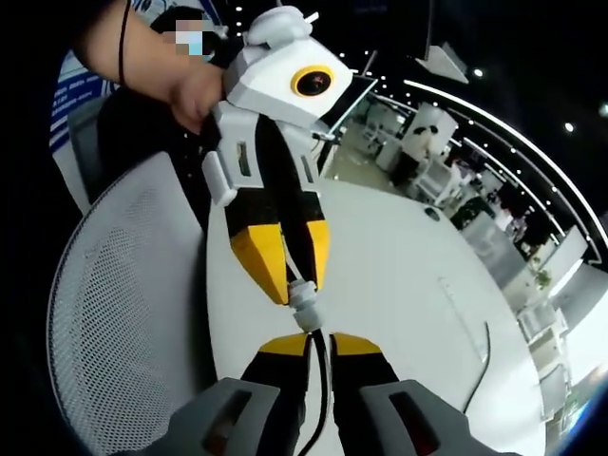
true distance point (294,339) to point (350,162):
143 inches
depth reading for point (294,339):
4 inches
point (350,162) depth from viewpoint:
134 inches
